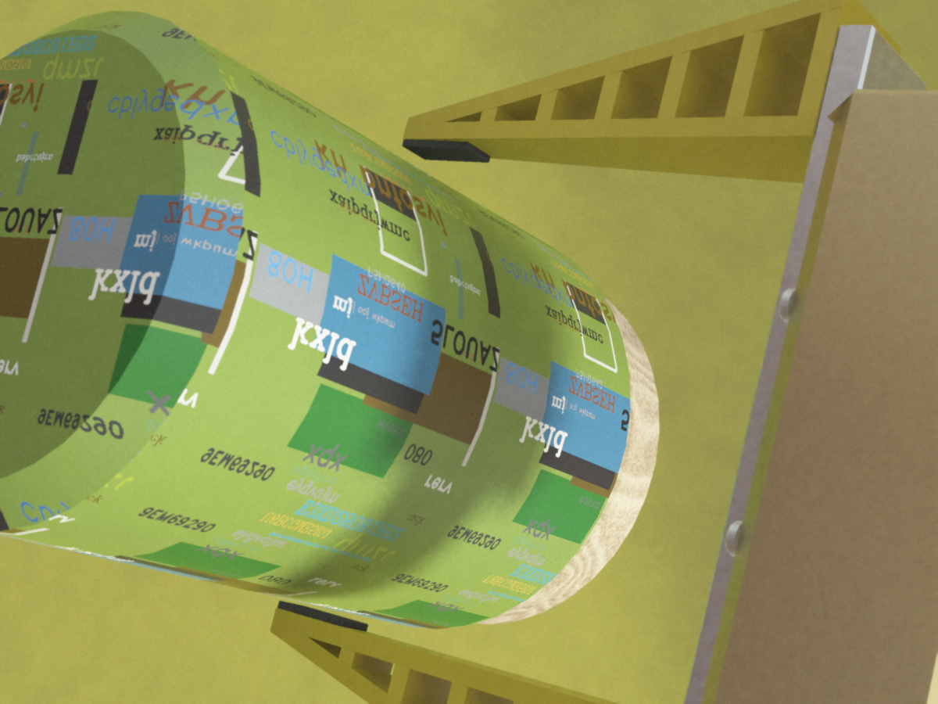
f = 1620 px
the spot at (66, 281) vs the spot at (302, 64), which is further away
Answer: The spot at (302, 64).
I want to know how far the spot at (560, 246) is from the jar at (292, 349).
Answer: Approximately 132.6 cm.
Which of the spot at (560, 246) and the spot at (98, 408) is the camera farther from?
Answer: The spot at (560, 246).
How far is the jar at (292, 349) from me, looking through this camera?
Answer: Approximately 24.1 cm.
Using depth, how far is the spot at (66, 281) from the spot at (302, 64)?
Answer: Approximately 140.2 cm.
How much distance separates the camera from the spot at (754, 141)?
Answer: Approximately 25.0 cm.
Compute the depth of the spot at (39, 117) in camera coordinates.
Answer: Approximately 25.6 cm.
